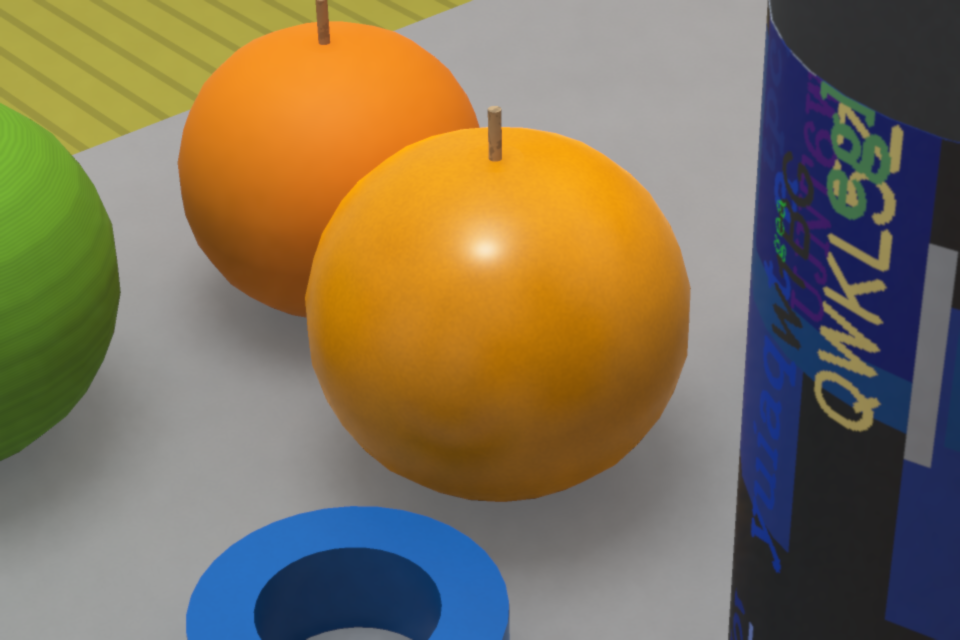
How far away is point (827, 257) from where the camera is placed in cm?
23.9

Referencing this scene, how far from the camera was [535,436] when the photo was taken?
1.223 ft

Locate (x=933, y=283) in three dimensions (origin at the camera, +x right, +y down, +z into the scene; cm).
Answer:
(5.0, -0.4, 22.8)

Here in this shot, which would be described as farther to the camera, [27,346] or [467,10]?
[467,10]

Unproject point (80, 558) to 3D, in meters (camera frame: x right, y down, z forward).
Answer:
(-0.076, 0.045, 0.396)

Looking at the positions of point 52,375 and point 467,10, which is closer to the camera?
point 52,375

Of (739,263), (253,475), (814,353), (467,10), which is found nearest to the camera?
(814,353)

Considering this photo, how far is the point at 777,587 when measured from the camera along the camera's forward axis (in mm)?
272

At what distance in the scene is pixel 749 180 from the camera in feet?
1.667

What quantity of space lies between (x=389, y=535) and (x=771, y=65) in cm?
15.2

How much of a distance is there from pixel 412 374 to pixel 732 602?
0.093 meters

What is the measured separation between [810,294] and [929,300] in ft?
0.061

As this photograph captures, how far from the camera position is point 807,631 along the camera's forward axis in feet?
0.882

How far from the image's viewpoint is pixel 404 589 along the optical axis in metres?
0.370

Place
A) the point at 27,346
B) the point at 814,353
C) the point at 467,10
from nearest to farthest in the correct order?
the point at 814,353, the point at 27,346, the point at 467,10

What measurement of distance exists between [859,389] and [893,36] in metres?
0.045

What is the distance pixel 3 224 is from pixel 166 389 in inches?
2.81

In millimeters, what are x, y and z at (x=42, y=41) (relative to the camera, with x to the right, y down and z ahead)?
(-431, -275, 2055)

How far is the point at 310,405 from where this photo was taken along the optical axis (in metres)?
0.435

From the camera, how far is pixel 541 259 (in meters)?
0.367

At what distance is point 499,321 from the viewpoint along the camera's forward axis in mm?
365

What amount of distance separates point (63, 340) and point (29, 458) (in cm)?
4.1
